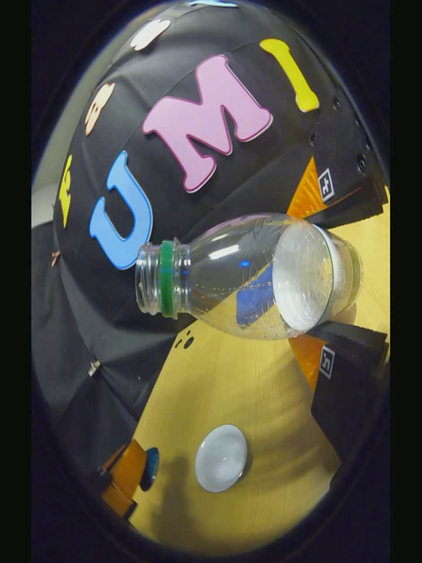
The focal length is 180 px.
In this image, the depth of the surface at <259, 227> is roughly 8.1cm.
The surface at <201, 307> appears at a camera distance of 8.4cm.
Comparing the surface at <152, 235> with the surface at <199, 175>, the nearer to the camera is the surface at <199, 175>.
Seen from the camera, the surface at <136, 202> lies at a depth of 44.9cm.
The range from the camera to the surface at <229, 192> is 44.4cm.
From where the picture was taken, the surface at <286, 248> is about 7.7cm away.
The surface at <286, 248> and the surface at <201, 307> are 5.5cm apart.
